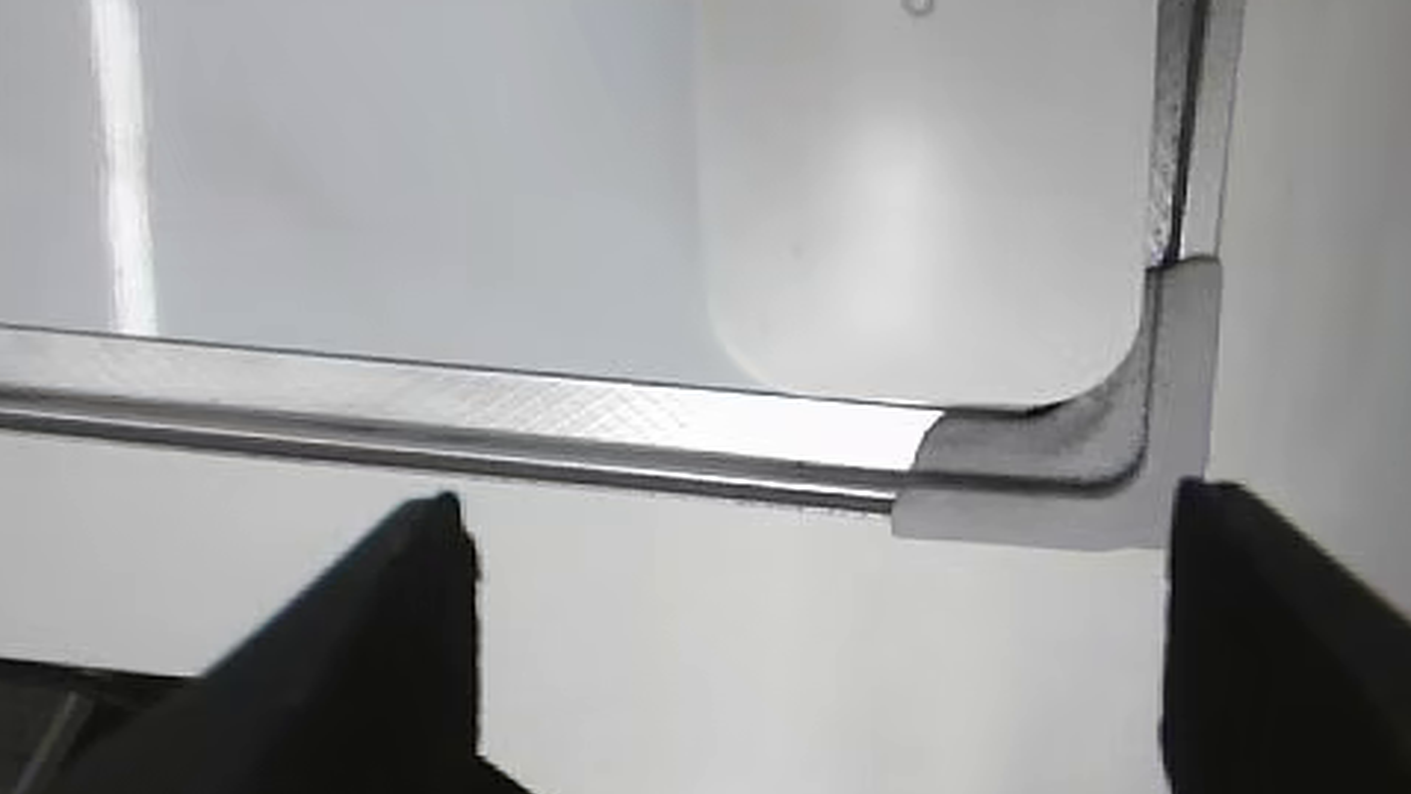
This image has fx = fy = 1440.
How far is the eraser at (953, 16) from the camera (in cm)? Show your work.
Real size ~ 5.9 cm
Edge pixels: (701, 16), (1152, 16)
Apparent size = 1152 - 701 = 451 px
Depth = focal length * real size / apparent size = 1440 * 5.9 / 451 = 18.8 cm
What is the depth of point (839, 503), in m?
0.234
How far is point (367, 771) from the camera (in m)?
0.094
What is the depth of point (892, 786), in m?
0.260
